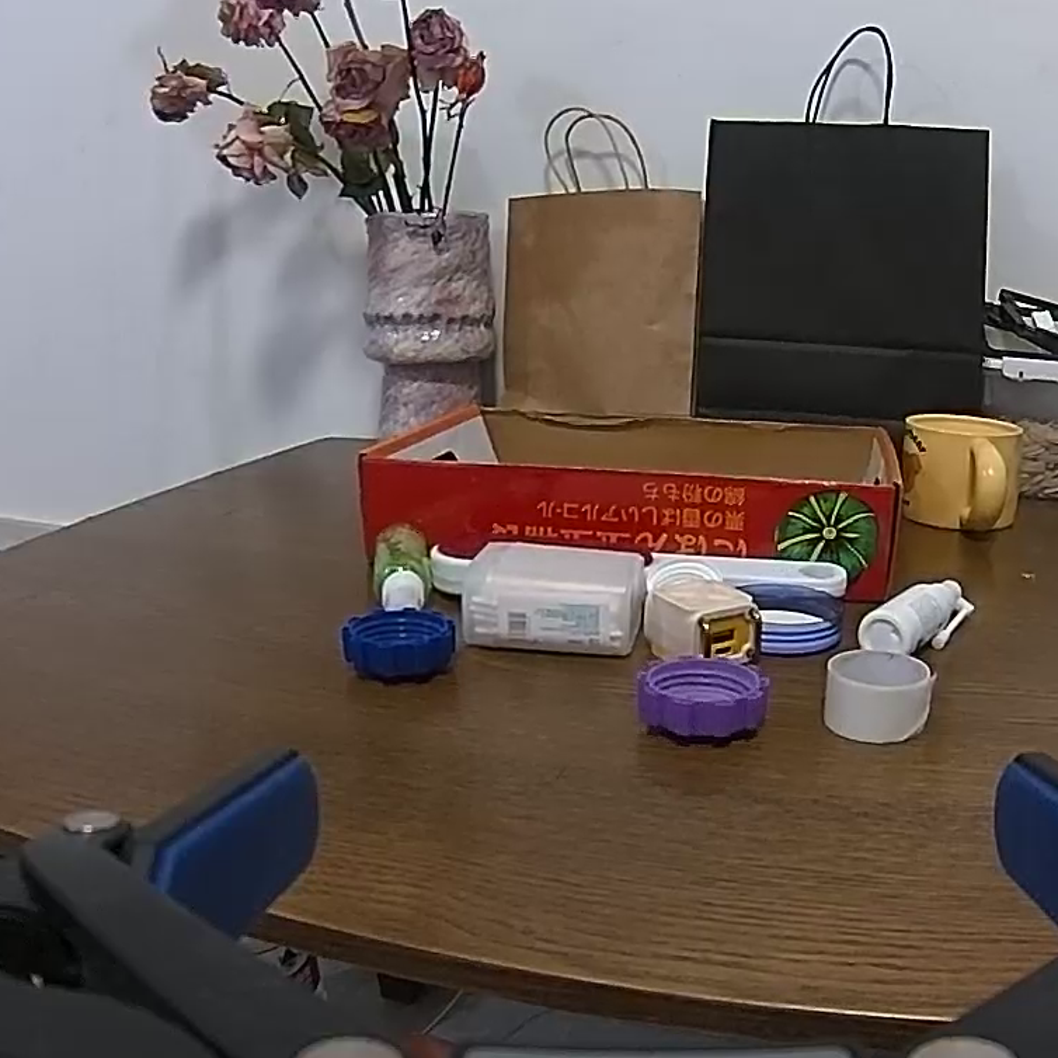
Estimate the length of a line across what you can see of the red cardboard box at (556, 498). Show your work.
True size ≈ 32.7 cm
Endpoints: (359, 489), (896, 515)
Apparent size = sqrt((896 - 359)^2 + (515 - 489)^2) = 538 px
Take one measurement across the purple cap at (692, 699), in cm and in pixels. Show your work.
True size ≈ 5.3 cm
Endpoints: (637, 699), (766, 699)
Apparent size = 766 - 637 = 129 px
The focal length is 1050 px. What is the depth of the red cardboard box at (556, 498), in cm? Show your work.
Depth = focal length * true size / apparent size = 1050 * 32.7 / 538 = 63.8 cm
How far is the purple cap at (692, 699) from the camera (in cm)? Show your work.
Depth = focal length * true size / apparent size = 1050 * 5.3 / 129 = 43.1 cm
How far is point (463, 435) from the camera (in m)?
0.798
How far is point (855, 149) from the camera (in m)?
0.861
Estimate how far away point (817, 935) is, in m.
0.291
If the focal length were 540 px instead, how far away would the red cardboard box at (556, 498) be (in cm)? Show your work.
Depth = focal length * true size / apparent size = 540 * 32.7 / 538 = 32.8 cm
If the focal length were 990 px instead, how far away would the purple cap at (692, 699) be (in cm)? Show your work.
Depth = focal length * true size / apparent size = 990 * 5.3 / 129 = 40.7 cm
